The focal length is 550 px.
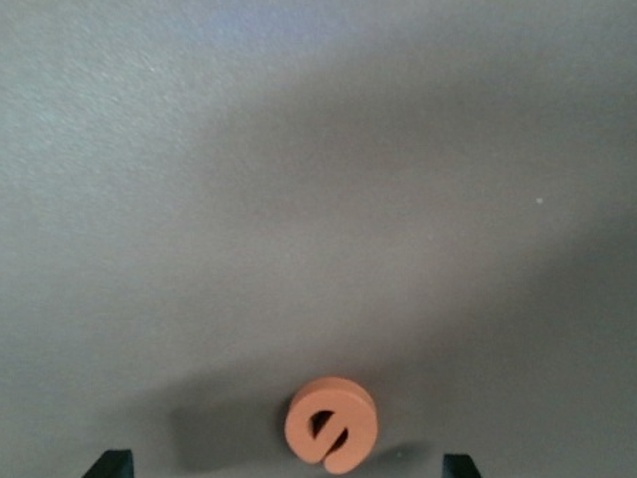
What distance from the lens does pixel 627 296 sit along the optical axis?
0.144 metres

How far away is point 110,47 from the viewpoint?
13.7cm

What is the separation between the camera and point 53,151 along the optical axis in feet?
0.471

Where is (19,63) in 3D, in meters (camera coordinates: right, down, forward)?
(-0.074, -0.043, 0.139)

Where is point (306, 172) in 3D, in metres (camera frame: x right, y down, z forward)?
(-0.003, -0.017, 0.141)

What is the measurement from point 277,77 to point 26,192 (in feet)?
0.240

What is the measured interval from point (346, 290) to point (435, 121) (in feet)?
0.162

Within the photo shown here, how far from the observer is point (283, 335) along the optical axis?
0.152 meters

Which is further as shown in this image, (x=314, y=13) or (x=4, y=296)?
(x=4, y=296)

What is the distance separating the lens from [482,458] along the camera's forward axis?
15.7 cm

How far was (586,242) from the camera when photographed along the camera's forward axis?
14.1 cm

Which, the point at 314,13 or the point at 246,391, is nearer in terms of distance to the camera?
the point at 314,13

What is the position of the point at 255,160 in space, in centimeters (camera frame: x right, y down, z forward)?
(-1.6, -2.0, 14.1)

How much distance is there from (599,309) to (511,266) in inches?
1.08

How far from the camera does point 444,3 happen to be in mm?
131

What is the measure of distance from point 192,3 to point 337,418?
11.2cm

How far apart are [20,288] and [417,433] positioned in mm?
119

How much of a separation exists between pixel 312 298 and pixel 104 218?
0.059 meters

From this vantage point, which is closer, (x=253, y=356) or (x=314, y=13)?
(x=314, y=13)

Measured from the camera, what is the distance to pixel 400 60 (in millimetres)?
134

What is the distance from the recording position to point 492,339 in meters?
0.149
